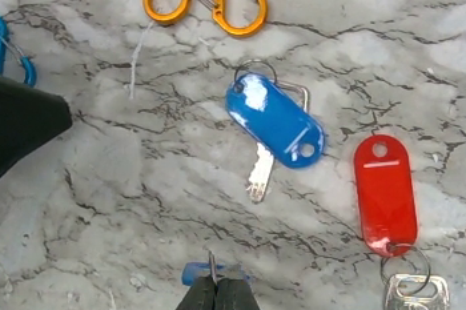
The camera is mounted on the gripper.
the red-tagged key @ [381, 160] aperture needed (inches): 0.8
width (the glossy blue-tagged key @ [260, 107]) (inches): 0.8
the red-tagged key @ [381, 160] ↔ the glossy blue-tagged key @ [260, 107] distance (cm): 5.4
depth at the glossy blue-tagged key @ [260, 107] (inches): 8.6
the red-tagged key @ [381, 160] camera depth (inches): 8.2
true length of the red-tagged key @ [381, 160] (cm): 4.8
